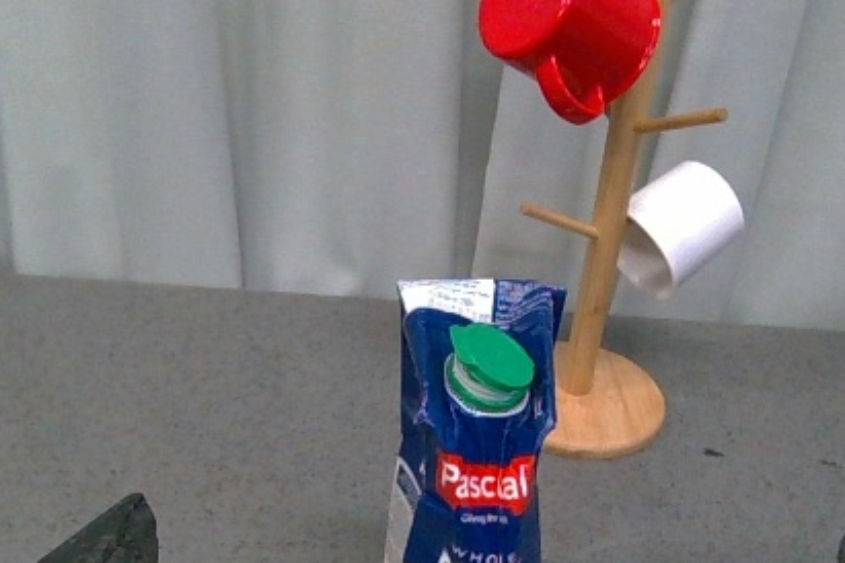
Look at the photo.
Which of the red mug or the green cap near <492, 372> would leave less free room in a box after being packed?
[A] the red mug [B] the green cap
[A]
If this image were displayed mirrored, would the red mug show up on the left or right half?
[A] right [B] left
[B]
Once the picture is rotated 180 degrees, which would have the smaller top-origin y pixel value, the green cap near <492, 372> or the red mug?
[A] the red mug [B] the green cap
[B]
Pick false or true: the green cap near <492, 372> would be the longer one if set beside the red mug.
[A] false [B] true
[A]
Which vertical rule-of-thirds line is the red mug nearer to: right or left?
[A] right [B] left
[A]
